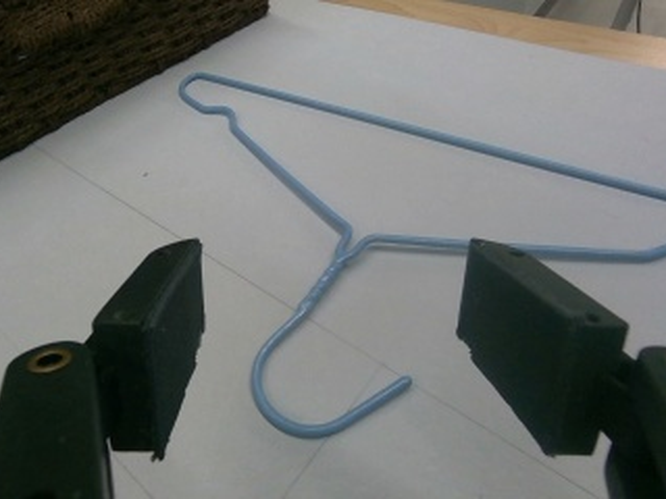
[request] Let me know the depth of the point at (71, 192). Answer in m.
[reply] 0.266
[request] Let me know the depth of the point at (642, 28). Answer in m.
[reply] 1.759
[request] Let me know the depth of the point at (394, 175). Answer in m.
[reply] 0.266
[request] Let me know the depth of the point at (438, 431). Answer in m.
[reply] 0.170
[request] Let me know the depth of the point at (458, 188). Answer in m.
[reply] 0.257
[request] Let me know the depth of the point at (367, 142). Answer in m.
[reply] 0.288
